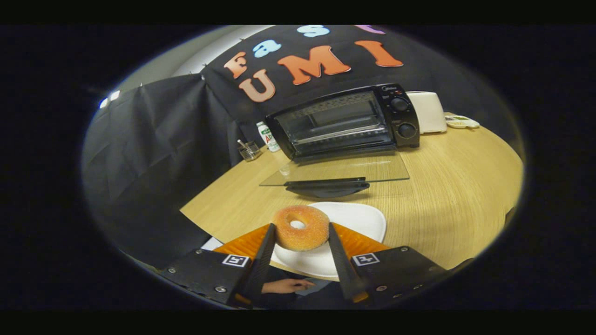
Query: Estimate the distance between the camera and the spot at pixel (322,148).
Result: 44.5 centimetres.
Query: Give a pixel on a white drawstring pouch, and its distance along the optical axis in cm.
Result: No white drawstring pouch in this image.
Query: Is there a fallen gold holder in view?
Result: No.
Query: Distance of the spot at pixel (244,147) from the lens?
Result: 61.1 centimetres.
Query: Point to a green tissue box, then give the depth in cm.
Result: No green tissue box visible.
Query: Is the small bottle at pixel (268,136) nearer to the camera than the spot at pixel (244,216), or the other way round?
Result: The spot at pixel (244,216).
